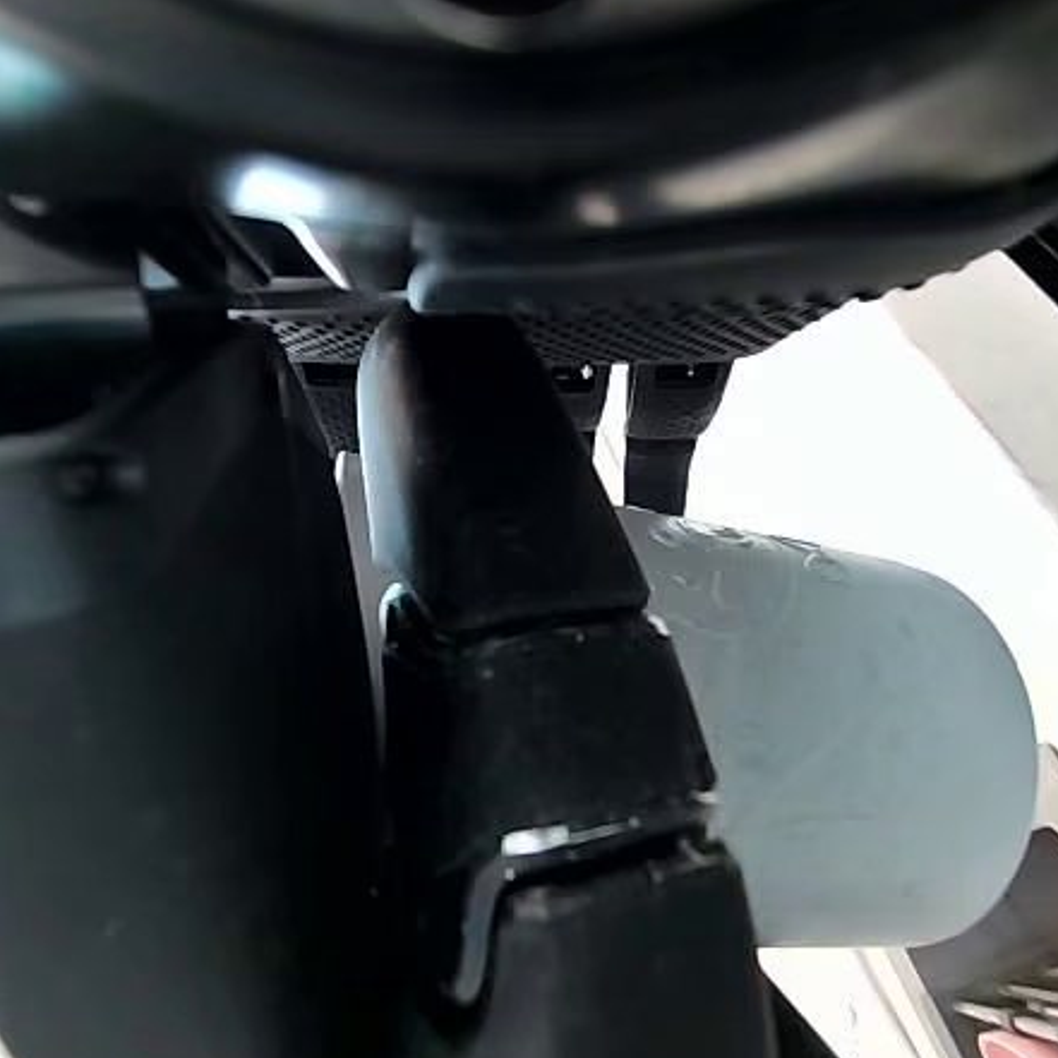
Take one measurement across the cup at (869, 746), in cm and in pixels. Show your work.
Physical size: about 5.7 cm
Endpoints: (803, 543), (932, 940)
Size in the image = sqrt((932 - 803)^2 + (940 - 543)^2) = 417 px
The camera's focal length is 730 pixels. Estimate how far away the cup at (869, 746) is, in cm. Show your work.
Depth = focal length * physical size / size in the image = 730 * 5.7 / 417 = 10.0 cm
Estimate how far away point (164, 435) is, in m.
0.04
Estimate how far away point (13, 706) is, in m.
0.04
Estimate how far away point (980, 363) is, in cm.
22.1
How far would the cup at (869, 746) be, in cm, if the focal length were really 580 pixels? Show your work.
Depth = focal length * physical size / size in the image = 580 * 5.7 / 417 = 7.9 cm
